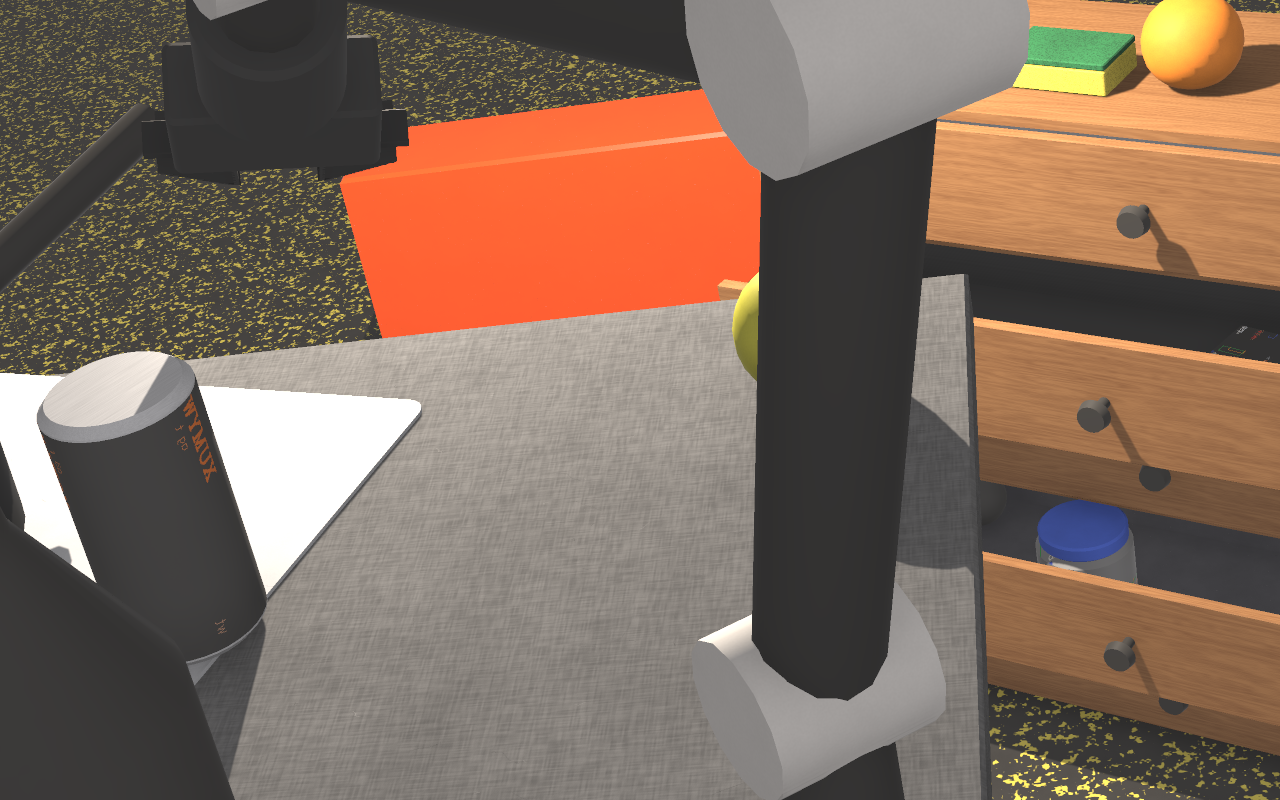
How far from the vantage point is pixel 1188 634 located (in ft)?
6.559

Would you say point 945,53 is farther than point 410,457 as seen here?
No

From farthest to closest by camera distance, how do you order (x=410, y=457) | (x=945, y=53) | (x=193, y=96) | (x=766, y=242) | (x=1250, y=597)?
(x=1250, y=597) > (x=410, y=457) > (x=193, y=96) > (x=766, y=242) > (x=945, y=53)

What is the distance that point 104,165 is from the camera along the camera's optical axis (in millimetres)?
1187

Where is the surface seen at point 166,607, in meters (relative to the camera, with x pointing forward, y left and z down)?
(0.974, 0.197, 0.086)

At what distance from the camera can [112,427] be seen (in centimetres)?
93.2

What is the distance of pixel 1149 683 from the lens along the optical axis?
205.5cm

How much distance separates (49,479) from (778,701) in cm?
58.3

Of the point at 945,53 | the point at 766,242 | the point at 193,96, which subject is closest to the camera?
the point at 945,53

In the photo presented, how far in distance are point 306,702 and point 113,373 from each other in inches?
6.20

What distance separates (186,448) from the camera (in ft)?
3.120

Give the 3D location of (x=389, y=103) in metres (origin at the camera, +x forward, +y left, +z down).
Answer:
(1.039, 0.111, -0.131)

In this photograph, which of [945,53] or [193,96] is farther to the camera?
[193,96]

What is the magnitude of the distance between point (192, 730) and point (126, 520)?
38.6cm

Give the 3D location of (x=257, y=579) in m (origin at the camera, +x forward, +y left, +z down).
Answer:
(1.006, 0.164, 0.077)

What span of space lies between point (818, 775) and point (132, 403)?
0.378m

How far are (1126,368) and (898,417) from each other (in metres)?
1.324

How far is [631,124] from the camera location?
253.3 centimetres

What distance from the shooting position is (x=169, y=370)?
96.2cm

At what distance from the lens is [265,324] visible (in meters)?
3.285

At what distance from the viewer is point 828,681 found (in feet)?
2.202

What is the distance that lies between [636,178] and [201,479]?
1582 millimetres
